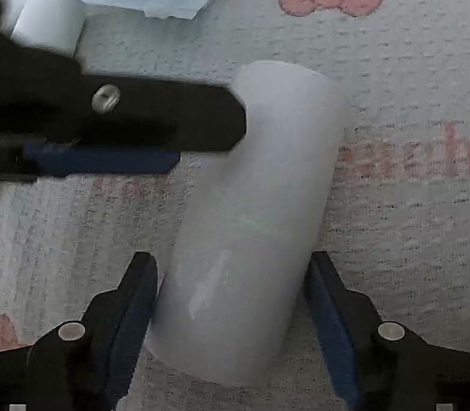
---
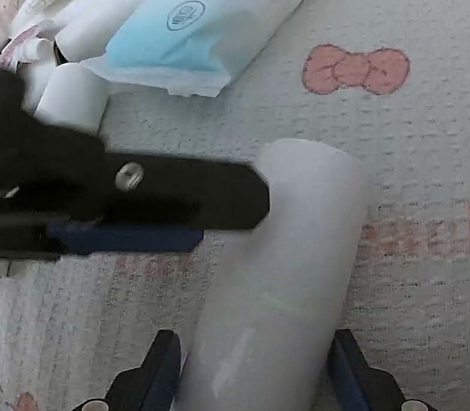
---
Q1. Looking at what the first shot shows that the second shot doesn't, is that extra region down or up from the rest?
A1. Down

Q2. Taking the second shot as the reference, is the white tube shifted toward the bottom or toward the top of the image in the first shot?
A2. Toward the top

